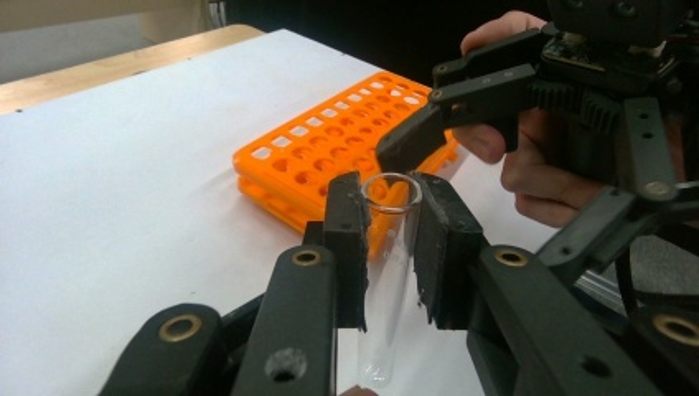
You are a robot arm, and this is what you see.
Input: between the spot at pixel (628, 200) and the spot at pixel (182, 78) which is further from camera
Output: The spot at pixel (182, 78).
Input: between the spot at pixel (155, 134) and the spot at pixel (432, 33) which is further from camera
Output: The spot at pixel (432, 33).
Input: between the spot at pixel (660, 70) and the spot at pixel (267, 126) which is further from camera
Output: The spot at pixel (267, 126).
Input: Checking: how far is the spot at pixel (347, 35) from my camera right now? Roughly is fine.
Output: 47 in.
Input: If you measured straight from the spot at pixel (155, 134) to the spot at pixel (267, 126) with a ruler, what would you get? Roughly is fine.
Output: 4 in.
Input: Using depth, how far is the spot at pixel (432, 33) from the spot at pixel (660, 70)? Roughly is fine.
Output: 38 in.
